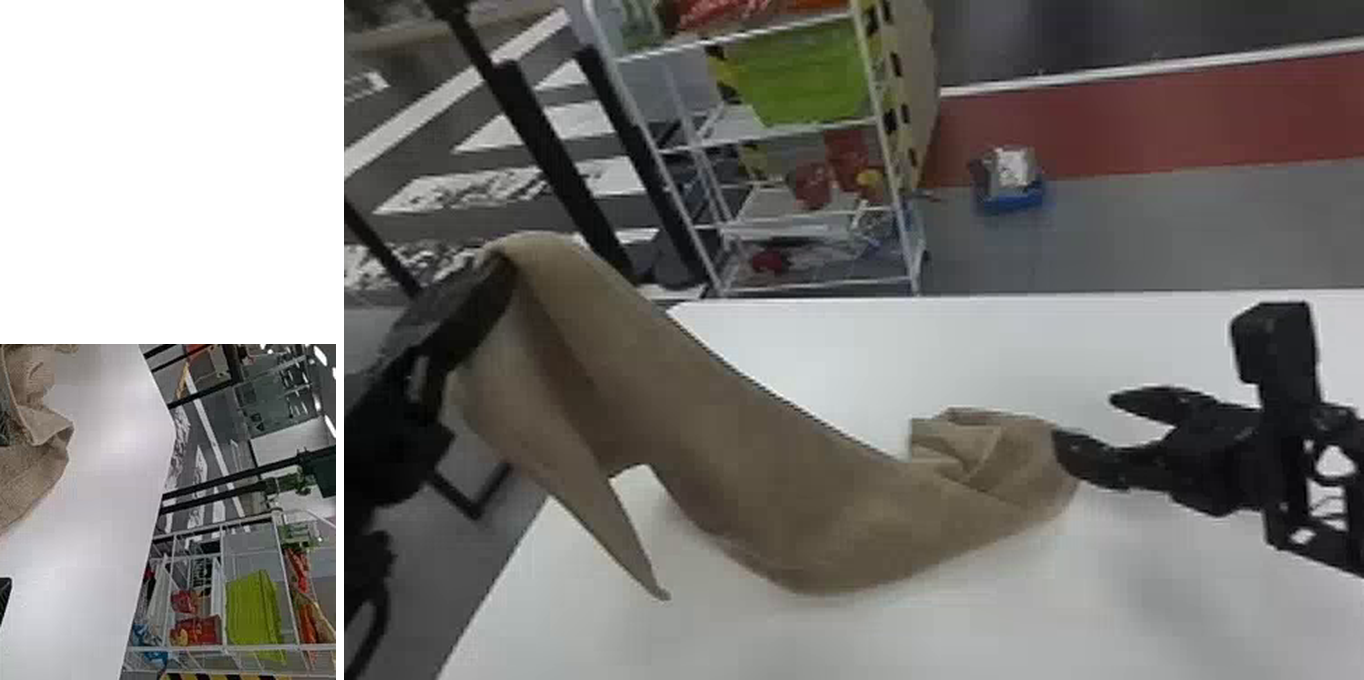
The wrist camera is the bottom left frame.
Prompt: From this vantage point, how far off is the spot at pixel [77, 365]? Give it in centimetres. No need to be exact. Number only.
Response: 44

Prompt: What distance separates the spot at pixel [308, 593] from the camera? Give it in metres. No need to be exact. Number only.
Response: 1.54

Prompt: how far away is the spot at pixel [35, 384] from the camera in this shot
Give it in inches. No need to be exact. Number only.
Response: 12

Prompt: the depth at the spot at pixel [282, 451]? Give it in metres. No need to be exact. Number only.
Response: 11.33

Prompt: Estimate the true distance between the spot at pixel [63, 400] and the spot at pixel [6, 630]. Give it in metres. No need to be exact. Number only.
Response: 0.29

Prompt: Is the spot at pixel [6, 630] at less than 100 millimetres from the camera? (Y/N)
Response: N

